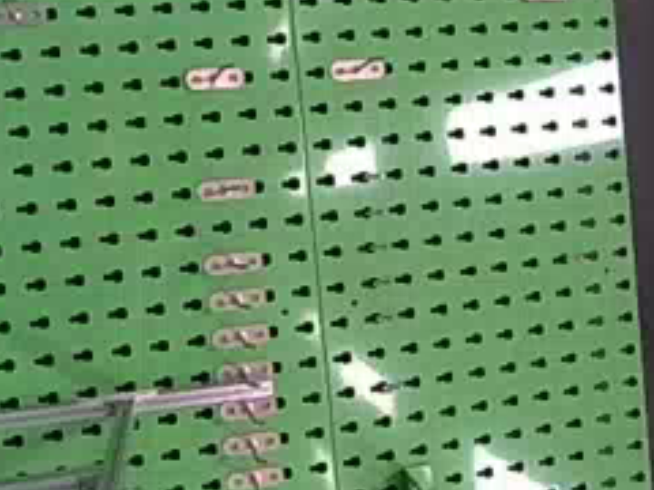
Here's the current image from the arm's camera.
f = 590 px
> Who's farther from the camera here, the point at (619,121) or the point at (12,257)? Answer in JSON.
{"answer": "point at (619,121)"}
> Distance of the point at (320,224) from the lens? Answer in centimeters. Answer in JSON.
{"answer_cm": 82.2}
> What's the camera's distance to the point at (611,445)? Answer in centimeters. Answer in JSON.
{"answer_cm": 96.3}
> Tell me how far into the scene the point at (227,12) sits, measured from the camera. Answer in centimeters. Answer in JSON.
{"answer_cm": 77.4}
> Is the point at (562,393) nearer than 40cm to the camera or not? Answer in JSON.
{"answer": false}
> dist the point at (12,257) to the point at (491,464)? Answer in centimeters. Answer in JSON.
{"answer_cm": 73.8}
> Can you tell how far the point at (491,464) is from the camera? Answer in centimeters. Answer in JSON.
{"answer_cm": 90.9}
